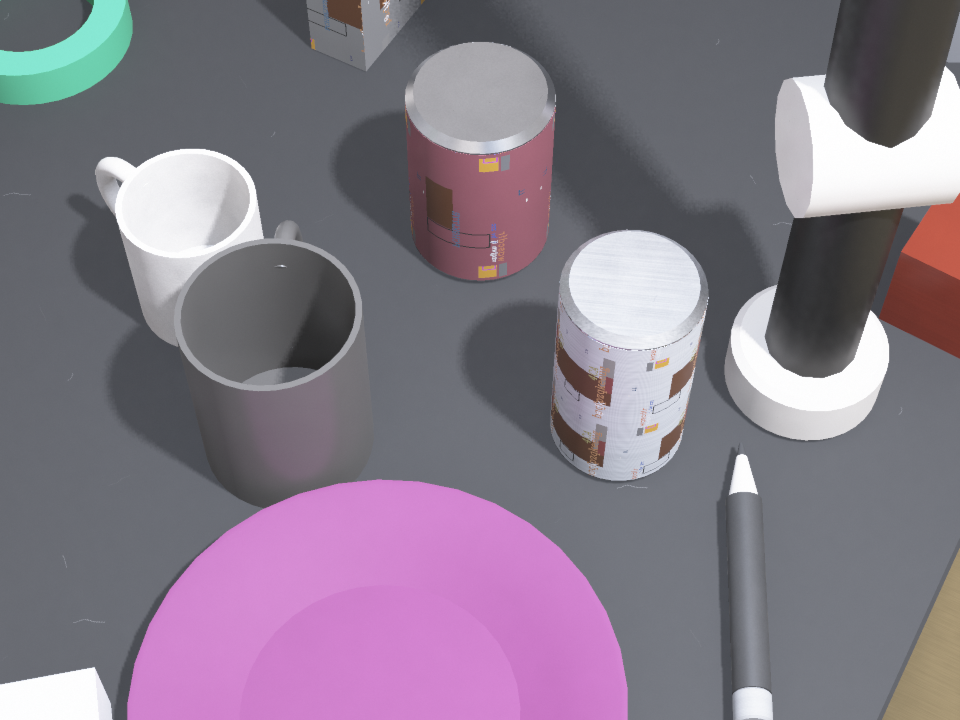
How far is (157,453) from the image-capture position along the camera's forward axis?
846 millimetres

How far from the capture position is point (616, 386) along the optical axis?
30.10 inches

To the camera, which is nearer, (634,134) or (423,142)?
(423,142)

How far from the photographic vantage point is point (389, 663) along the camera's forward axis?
0.780 meters

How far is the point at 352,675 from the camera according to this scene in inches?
30.56

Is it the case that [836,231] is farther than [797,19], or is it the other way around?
[797,19]

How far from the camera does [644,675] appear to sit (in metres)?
0.781

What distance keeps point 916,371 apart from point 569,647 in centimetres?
24.3

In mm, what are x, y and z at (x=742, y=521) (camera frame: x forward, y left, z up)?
(806, -124, -76)

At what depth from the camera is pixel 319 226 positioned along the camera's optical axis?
0.927 m

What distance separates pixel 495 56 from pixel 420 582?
261mm

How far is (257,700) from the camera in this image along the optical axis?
2.524 ft

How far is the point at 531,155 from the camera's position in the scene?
2.730 feet

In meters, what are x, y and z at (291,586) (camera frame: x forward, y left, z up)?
(0.797, 0.088, -0.106)

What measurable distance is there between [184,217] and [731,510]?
32.0 cm

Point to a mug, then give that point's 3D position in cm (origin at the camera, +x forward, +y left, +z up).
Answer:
(177, 221), at (89.2, 15.8, 7.2)

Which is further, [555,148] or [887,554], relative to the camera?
[555,148]

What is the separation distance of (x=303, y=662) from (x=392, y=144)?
31.7cm
